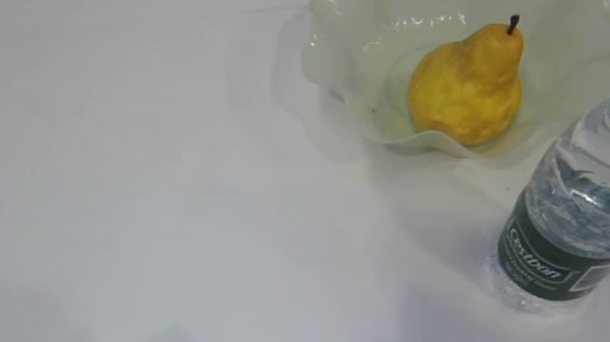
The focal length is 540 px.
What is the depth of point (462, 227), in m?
0.361
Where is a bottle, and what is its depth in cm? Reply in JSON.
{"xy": [582, 213], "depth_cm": 23.8}
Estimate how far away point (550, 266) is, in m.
0.274
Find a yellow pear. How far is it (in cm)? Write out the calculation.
Location: (465, 91)
Opposite edges: (455, 43), (496, 135)
Apparent size = √((496 - 455)² + (135 - 43)²) = 101 px
Real size ≈ 6.7 cm
Depth = focal length · real size / apparent size = 540 · 6.7 / 101 = 35.8 cm
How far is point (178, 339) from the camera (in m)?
0.338
